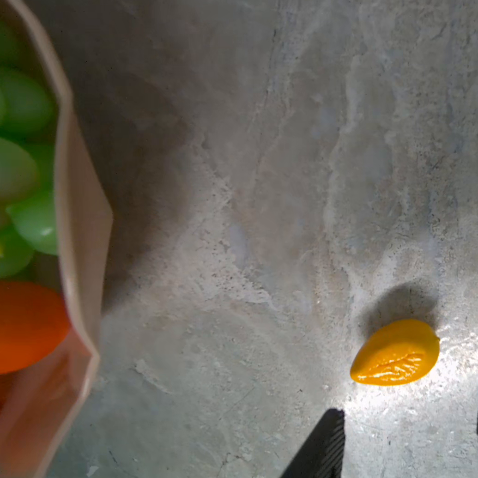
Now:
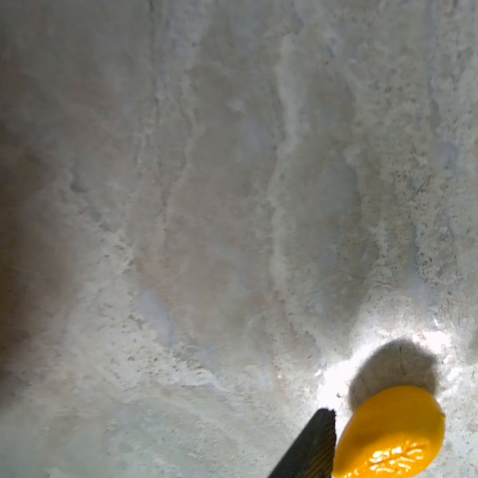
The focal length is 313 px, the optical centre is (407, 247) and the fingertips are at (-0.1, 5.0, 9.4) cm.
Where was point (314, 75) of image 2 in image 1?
[370, 82]
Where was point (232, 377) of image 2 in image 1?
[282, 299]
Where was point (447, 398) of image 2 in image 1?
[444, 337]
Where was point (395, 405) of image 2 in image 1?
[402, 330]
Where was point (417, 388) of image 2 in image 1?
[421, 323]
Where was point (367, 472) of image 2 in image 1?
[376, 374]
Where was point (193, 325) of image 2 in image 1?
[262, 253]
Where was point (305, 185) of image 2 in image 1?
[355, 156]
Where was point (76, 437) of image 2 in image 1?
[162, 335]
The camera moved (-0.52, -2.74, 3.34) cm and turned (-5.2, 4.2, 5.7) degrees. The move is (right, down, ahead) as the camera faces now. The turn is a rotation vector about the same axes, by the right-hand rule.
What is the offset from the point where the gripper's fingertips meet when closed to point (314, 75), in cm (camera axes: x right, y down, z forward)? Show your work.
In image 1: (370, 82)
Lens distortion: small, but non-square pixels can throw off triangulation
Depth ≈ 8.2 cm
Right of the camera ≈ -2.5 cm
Down from the camera ≈ -4.2 cm
Offset = (right, down, depth) - fingertips = (-2.5, -4.2, 8.2) - (-0.1, 5.0, 9.4) = (-2.4, -9.2, -1.2) cm
Between the fingers? no
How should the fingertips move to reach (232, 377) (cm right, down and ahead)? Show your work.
In image 1: (282, 299)
Lens distortion: small
With the camera's turn undone = (282, 299) rotated by (5.2, -4.2, -5.7) degrees = (261, 285)
Disparity in y = 285 - 377 = -92 px
Pixels from centre = 285 - 247 = 38 px
Depth = (focal length · move down - pixels from centre · move ahead) / disparity = (313 · (-2.74) - 38 · 3.34) / (-92) = (-857.62 - 126.92) / (-92) = -984.54 / (-92) = 10.7 cm
Right of the camera ≈ -6.0 cm
Down from the camera ≈ 4.2 cm
Offset = (right, down, depth) - fingertips = (-6.0, 4.2, 10.7) - (-0.1, 5.0, 9.4) = (-5.9, -0.8, 1.3) cm
Between the fingers? no
